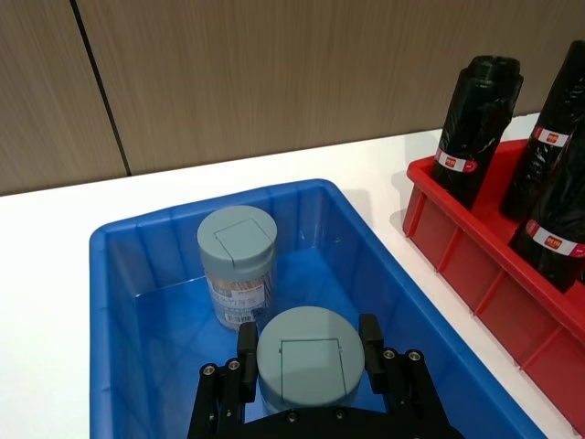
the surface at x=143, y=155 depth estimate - 385 mm
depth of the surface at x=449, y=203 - 270 mm
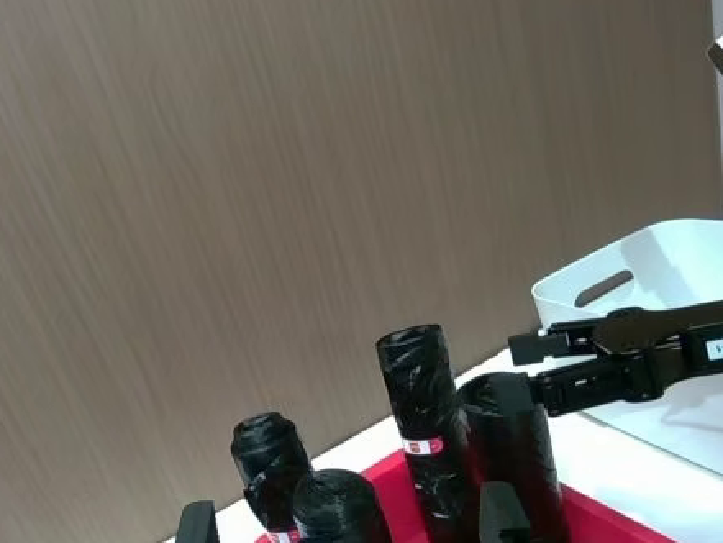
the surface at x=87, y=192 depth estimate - 492 mm
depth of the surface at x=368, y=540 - 288 mm
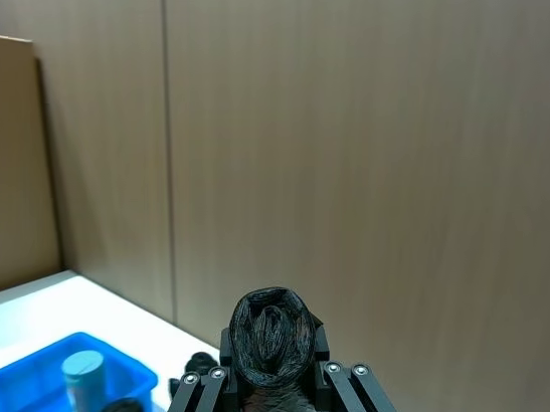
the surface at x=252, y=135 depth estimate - 542 mm
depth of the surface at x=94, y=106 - 738 mm
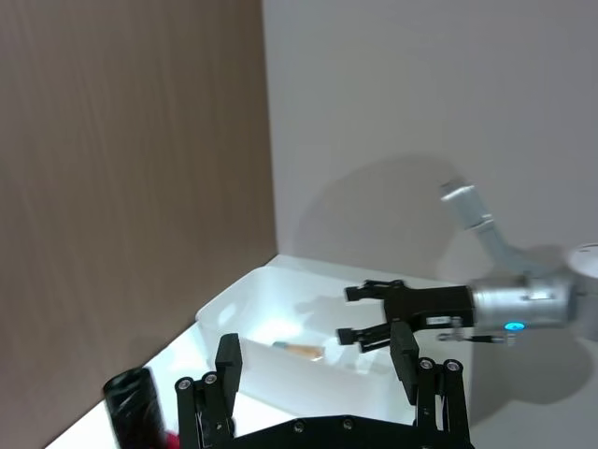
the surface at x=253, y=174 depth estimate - 845 mm
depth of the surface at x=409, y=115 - 739 mm
